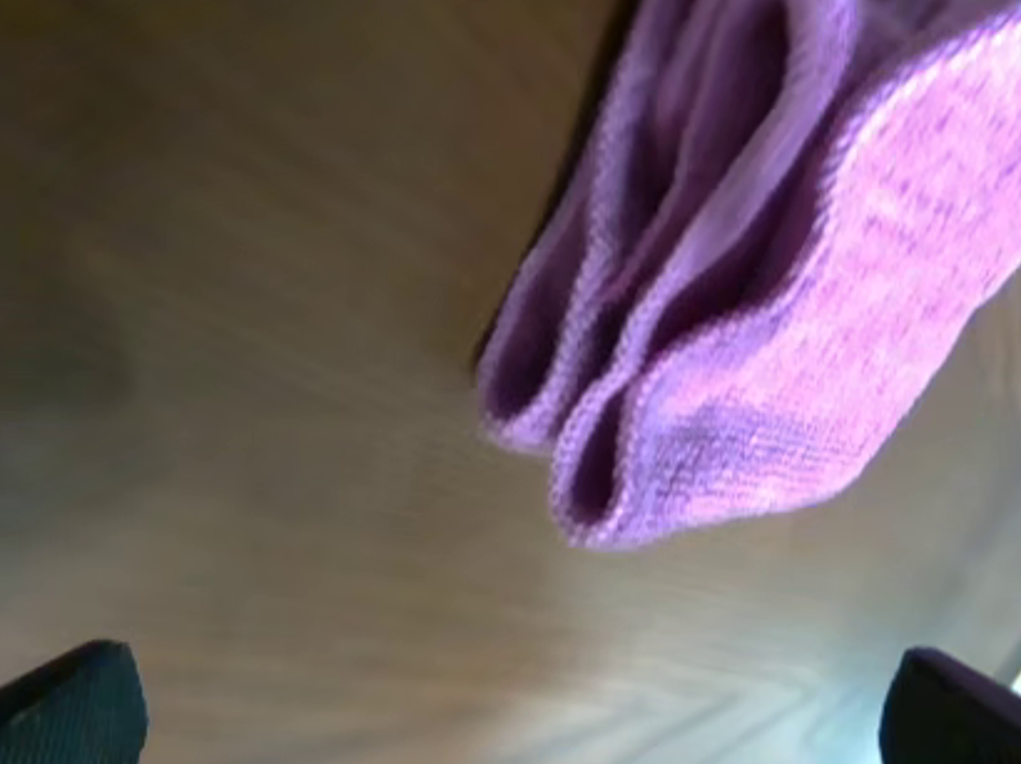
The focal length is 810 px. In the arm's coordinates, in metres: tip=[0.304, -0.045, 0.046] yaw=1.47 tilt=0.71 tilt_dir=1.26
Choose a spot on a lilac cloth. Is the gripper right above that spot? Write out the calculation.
Lilac cloth: pixel (855, 128)
Where the gripper would land: (264, 444)
Offset right in the picture ≈ 0.076 m
Offset up in the picture ≈ 0.049 m
Picture right, in the arm's axes = (cos(yaw), sin(yaw)) = (cos(1.47), sin(1.47)) = (0.101, 0.995)
Picture up, in the arm's axes = (-sin(yaw), cos(yaw)) = (-0.995, 0.101)
Move = offset right × picture right + offset up × picture up = 0.076 × (0.101, 0.995) + 0.049 × (-0.995, 0.101) = (-0.041, 0.081) m
Goal = tip + move = (0.304, -0.045) + (-0.041, 0.081) = (0.263, 0.036) m
Distance to move = √((-0.041)² + 0.081²) = 0.091 m
Lined up (within 0.02 m)? 0.091 ≥ 0.02, so no
